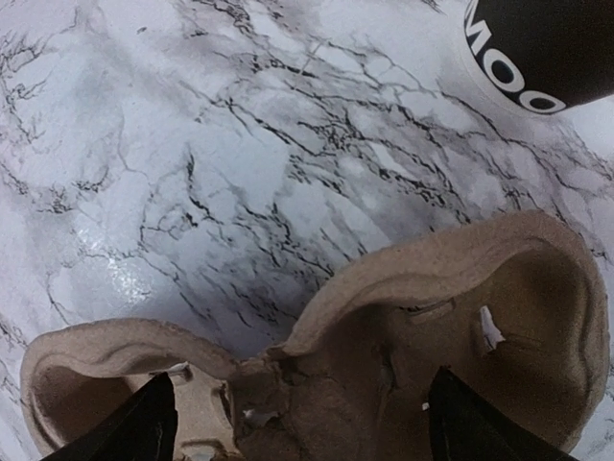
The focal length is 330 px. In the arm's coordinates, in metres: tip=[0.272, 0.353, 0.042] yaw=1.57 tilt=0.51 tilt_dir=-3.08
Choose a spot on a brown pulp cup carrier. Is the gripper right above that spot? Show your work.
Brown pulp cup carrier: pixel (338, 393)
Where the gripper would land: (302, 395)
Offset right in the image ~ 0.010 m
Offset up in the image ~ 0.005 m
Image right, in the arm's axes = (cos(yaw), sin(yaw)) = (cos(1.57), sin(1.57)) = (0.001, 1.000)
Image up, in the arm's axes = (-sin(yaw), cos(yaw)) = (-1.000, 0.001)
Move = offset right * image right + offset up * image up = 0.010 * (0.001, 1.000) + 0.005 * (-1.000, 0.001) = (-0.005, 0.010) m
New position = tip + move = (0.272, 0.353) + (-0.005, 0.010) = (0.267, 0.363) m
Distance to move = sqrt((-0.005)**2 + 0.010**2) = 0.011 m
Lined up (within 0.02 m)? 0.011 < 0.02, so yes
